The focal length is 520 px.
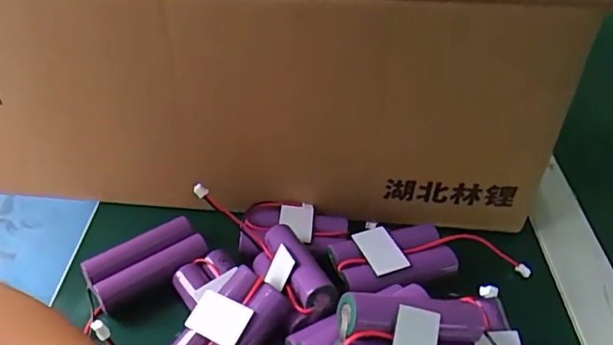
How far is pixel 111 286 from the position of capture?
28.7 cm

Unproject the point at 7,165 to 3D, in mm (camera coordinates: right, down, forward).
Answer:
(-196, -5, 340)

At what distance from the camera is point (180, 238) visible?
0.31 meters

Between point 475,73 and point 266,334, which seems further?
point 475,73

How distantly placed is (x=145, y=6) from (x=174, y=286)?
153 millimetres

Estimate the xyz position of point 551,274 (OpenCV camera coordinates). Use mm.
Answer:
(151, 63, 321)

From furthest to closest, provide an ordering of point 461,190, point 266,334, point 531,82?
point 461,190 > point 531,82 > point 266,334

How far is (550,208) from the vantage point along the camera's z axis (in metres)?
0.37

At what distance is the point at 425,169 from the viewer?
0.35 m

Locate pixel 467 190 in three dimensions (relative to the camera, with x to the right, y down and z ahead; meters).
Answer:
(0.099, 0.011, 0.320)

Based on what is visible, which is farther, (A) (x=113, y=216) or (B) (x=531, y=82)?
(A) (x=113, y=216)

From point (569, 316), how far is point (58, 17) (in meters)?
0.32

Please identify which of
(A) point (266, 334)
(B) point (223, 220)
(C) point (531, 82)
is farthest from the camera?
(B) point (223, 220)

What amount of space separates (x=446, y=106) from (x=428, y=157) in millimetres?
44

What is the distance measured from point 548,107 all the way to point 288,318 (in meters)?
0.18

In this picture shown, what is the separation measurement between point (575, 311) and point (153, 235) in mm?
252

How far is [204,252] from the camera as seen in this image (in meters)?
0.31

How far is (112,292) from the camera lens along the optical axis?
28.7cm

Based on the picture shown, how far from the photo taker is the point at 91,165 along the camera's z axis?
360mm

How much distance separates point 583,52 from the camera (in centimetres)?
26.6

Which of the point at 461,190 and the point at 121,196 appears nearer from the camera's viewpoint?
the point at 461,190

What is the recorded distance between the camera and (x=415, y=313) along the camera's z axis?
218mm
